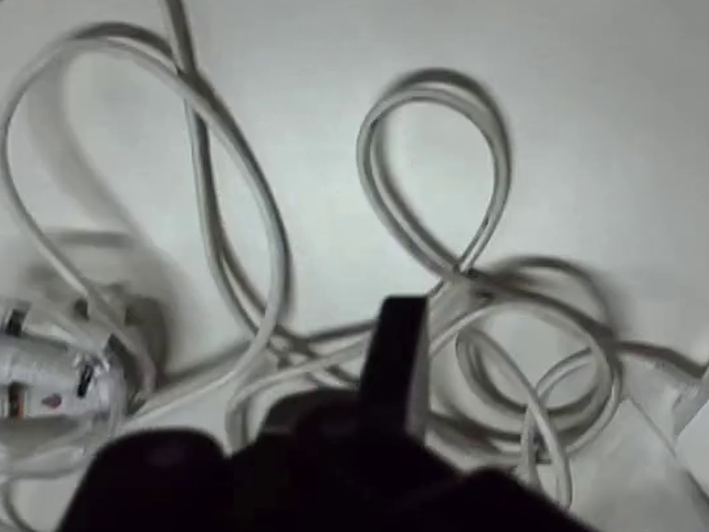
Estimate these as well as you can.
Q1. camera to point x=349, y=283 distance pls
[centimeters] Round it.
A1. 61 cm

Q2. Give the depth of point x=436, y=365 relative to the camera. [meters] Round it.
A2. 0.61 m

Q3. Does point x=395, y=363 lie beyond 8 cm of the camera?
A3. yes

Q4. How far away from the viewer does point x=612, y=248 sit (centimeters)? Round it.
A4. 57 cm

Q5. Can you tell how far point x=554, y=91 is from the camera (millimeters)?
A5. 539 mm

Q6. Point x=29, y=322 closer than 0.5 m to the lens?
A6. no

